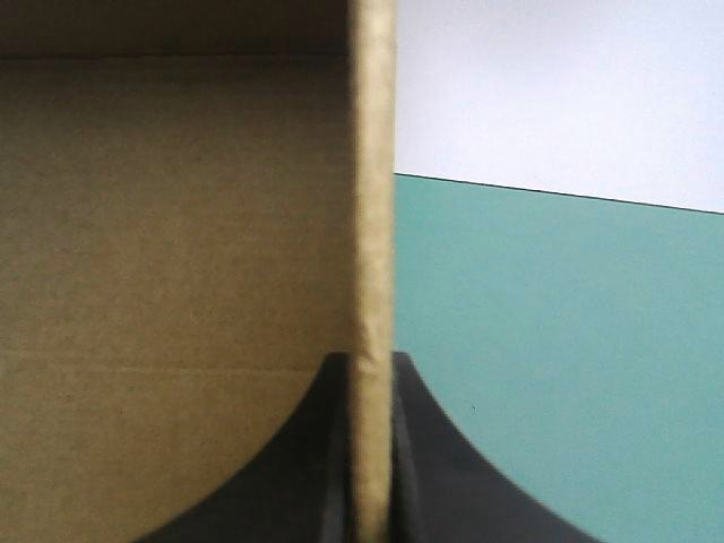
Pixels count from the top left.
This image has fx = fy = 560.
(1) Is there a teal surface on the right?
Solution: Yes, there is a teal surface on the right.
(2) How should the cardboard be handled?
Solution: Grip its edge gently but firmly so the cardboard doesn't bend or crush.
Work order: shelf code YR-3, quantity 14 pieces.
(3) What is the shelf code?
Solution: The shelf code is YR-3.
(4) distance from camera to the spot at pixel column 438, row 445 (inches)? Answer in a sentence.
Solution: The distance from the camera to the spot at pixel column 438, row 445 is 3.3 in.
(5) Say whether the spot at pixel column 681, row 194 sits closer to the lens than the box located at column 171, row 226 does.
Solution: no
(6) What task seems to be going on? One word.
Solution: Grasping
